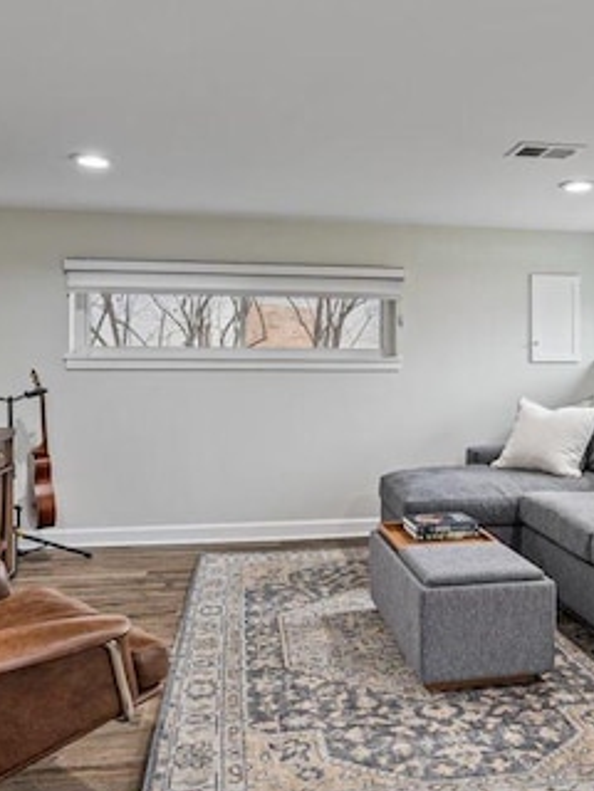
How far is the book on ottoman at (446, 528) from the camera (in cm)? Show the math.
Opposite edges: (401, 526), (480, 526)
Real size ≈ 34.4 cm
Size in the image = 480 - 401 = 79 px
Focal length ≈ 750 px
Depth = focal length * real size / size in the image = 750 * 34.4 / 79 = 326.6 cm
